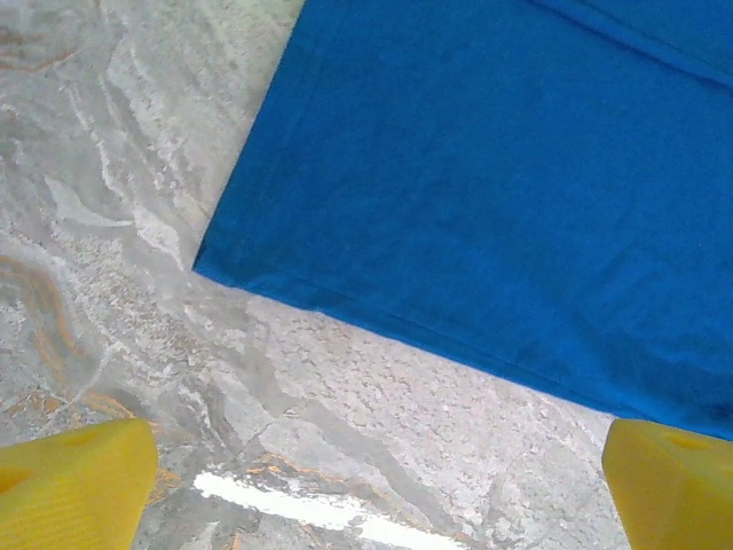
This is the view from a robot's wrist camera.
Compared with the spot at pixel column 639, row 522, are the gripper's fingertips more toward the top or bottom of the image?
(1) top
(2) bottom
(1) top
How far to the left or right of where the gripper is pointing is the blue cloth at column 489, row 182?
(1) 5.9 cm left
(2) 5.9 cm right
(2) 5.9 cm right
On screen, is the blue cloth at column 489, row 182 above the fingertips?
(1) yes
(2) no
(1) yes
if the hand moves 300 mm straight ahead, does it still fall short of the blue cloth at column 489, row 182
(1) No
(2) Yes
(1) No
